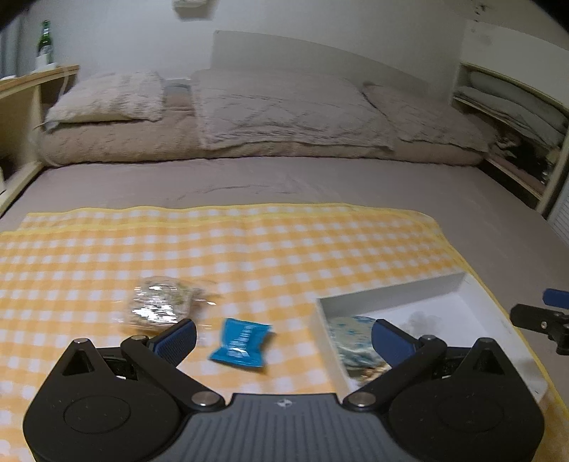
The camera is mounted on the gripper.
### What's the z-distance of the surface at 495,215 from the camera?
0.733 m.

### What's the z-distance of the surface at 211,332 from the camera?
0.311 m.

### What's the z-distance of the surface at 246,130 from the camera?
0.692 m.

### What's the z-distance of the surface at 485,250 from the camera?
0.555 m.

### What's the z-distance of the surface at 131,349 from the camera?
0.082 m.

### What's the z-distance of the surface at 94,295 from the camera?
0.300 m.

